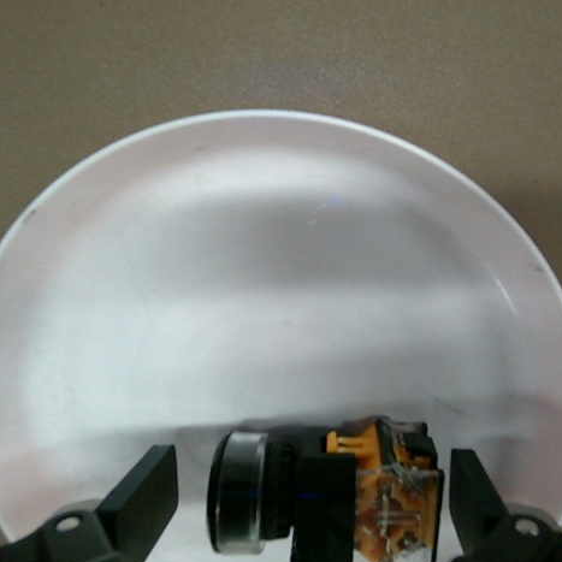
For alignment with the plate at 271,267, the direction of travel is left.
The range from the camera to the plate at 271,267 is 0.144 metres.
In the gripper's own frame, the plate at 271,267's up/down displacement from the approach line is 0.069 metres up.
